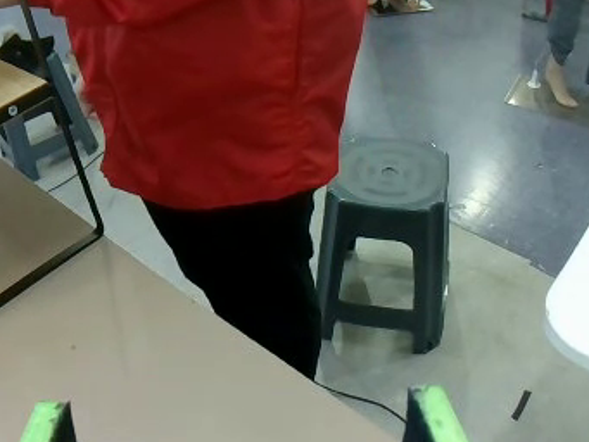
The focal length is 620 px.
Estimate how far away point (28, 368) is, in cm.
46.5
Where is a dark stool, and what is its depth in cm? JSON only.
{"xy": [389, 194], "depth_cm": 126.7}
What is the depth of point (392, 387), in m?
1.34
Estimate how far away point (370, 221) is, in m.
1.29
